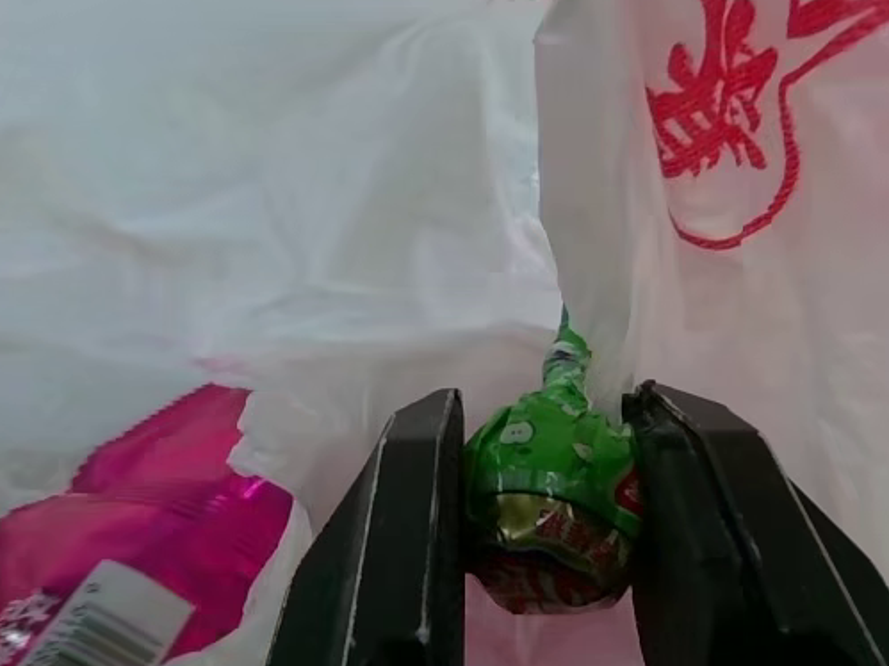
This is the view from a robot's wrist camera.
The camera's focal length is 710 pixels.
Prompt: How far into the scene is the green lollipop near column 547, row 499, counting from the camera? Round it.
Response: 8 centimetres.

